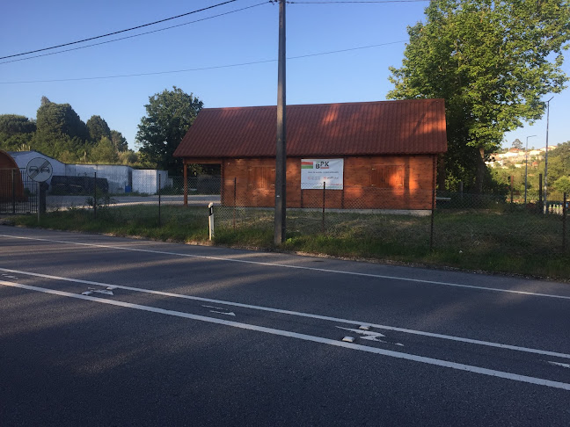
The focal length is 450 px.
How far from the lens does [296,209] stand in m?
23.5

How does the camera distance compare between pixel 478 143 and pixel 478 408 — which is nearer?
pixel 478 408

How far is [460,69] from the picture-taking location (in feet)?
85.5

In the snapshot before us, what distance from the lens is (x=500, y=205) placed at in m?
24.4

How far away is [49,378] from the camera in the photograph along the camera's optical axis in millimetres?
3863

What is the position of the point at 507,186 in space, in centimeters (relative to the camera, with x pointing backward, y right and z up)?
(-3856, 1922, 232)

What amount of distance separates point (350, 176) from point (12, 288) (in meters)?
17.9

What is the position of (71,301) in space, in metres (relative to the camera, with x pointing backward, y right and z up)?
(-6.29, -3.01, -1.25)

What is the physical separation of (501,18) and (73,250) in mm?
26226

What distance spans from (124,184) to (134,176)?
1.56 m

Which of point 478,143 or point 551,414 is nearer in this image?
point 551,414

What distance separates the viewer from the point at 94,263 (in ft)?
31.0

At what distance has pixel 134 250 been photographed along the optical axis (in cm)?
1151

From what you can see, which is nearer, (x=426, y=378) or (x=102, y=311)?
(x=426, y=378)

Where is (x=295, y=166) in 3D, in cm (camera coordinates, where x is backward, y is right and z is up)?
(-2358, 58, 249)

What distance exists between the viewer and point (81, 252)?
10977 mm

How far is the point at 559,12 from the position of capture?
84.9 ft

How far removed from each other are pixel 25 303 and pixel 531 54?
96.7 ft

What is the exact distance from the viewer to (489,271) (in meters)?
9.64

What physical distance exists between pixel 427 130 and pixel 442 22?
11.8 metres

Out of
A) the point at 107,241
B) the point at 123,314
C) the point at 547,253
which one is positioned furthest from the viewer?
the point at 107,241

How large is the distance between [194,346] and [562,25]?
30.1 m

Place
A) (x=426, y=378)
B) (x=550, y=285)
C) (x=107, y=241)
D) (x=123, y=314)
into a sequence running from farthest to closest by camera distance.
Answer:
1. (x=107, y=241)
2. (x=550, y=285)
3. (x=123, y=314)
4. (x=426, y=378)
